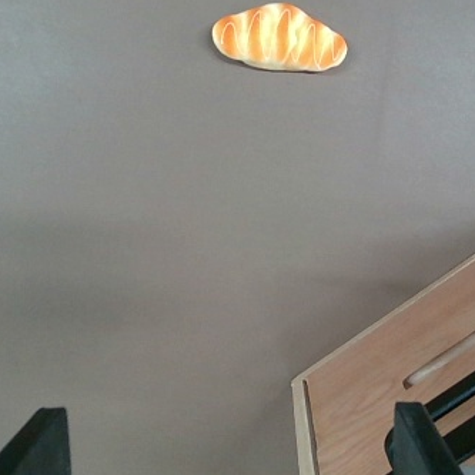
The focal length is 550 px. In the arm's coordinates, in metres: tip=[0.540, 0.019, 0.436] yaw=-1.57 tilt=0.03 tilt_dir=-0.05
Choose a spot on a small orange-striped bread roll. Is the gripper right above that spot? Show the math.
Small orange-striped bread roll: at (276, 37)
Where the gripper would land: (255, 206)
Offset right in the image ≈ 0.023 m
Offset up in the image ≈ 0.168 m
Image right, in the arm's axes = (cos(yaw), sin(yaw)) = (cos(-1.57), sin(-1.57)) = (0.001, -1.000)
Image up, in the arm's axes = (-sin(yaw), cos(yaw)) = (1.000, 0.001)
Move = offset right · image right + offset up · image up = 0.023 · (0.001, -1.000) + 0.168 · (1.000, 0.001) = (0.168, -0.023) m
Target = tip + move = (0.540, 0.019) + (0.168, -0.023) = (0.708, -0.004) m
Distance to move = √(0.168² + (-0.023)²) = 0.170 m
Lined up (within 0.02 m)? 0.170 ≥ 0.02, so no
